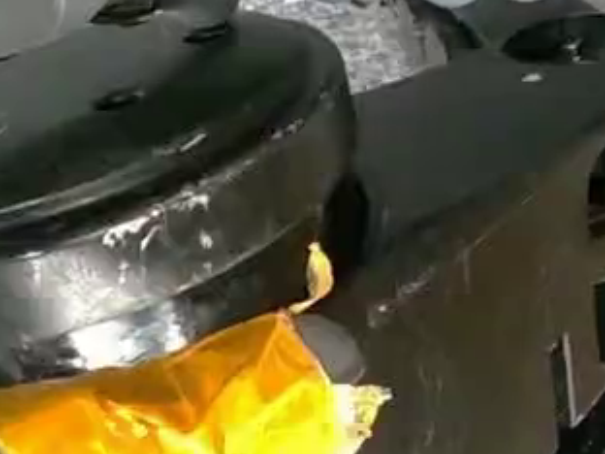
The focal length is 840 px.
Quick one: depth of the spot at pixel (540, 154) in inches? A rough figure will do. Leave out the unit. 6
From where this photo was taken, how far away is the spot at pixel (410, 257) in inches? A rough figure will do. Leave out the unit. 5
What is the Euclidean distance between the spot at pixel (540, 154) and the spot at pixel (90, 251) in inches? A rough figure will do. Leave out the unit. 4
